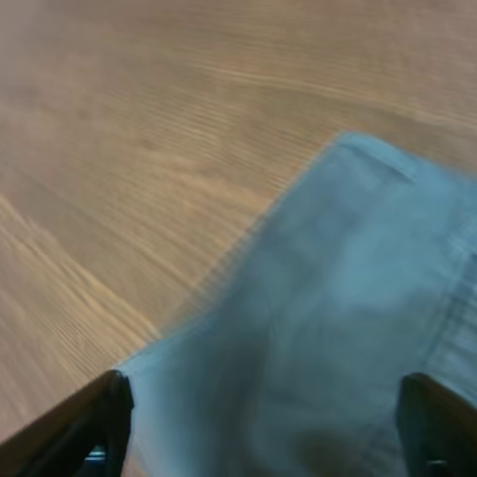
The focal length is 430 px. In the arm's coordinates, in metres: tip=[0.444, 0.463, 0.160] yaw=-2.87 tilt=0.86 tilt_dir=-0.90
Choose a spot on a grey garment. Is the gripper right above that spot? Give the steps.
Grey garment: pixel (419, 269)
Where the gripper would land: (385, 394)
Offset right in the picture ≈ 0.024 m
Offset up in the picture ≈ 0.065 m
Picture right, in the arm's axes = (cos(yaw), sin(yaw)) = (cos(-2.87), sin(-2.87)) = (-0.963, -0.268)
Picture up, in the arm's axes = (-sin(yaw), cos(yaw)) = (0.268, -0.963)
Move = offset right × picture right + offset up × picture up = 0.024 × (-0.963, -0.268) + 0.065 × (0.268, -0.963) = (-0.006, -0.069) m
New position = tip + move = (0.444, 0.463) + (-0.006, -0.069) = (0.438, 0.394) m
Length of the move = √((-0.006)² + (-0.069)²) = 0.069 m
Lined up (within 0.02 m)? 0.069 ≥ 0.02, so no
